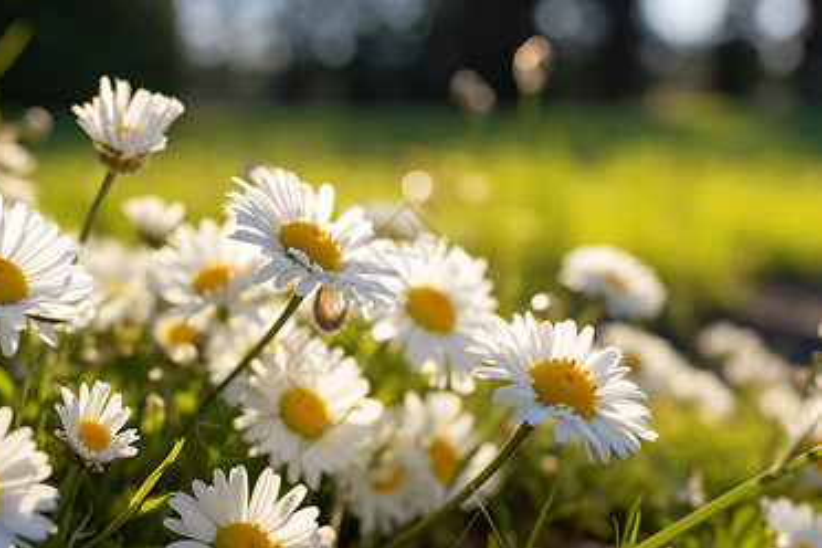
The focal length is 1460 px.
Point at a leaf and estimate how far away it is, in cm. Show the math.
Position in the image: (151, 480)
Edge pixels: (129, 515), (184, 438)
Size in pixels = √((184 - 129)² + (515 - 438)²) = 95 px
True size ≈ 2.0 cm
Distance from the camera = focal length × true size / size in pixels = 1460 × 2.0 / 95 = 30.7 cm
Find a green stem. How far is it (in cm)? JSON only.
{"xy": [438, 513], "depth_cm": 33.7}
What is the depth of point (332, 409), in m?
0.362
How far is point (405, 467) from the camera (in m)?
0.396
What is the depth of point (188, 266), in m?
0.400
